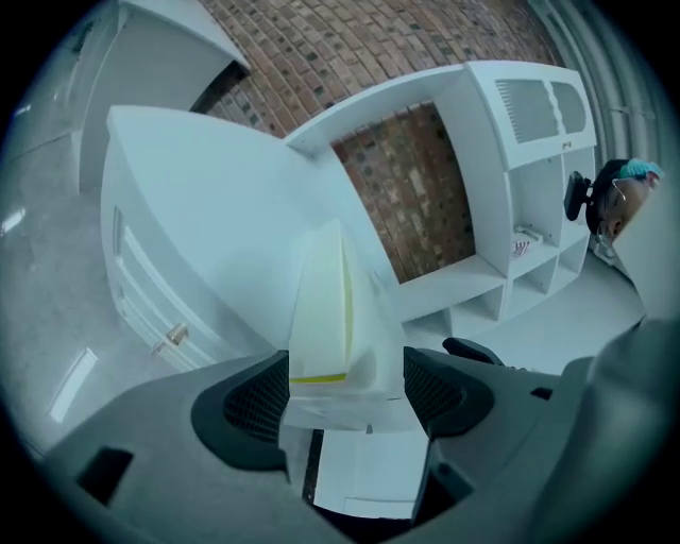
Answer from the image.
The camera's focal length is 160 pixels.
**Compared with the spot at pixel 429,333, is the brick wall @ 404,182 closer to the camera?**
yep

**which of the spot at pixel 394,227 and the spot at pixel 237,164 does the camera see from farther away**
spot at pixel 394,227

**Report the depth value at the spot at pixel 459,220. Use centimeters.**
62.7

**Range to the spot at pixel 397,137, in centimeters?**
48.7

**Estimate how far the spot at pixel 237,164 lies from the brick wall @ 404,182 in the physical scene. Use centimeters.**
61.2

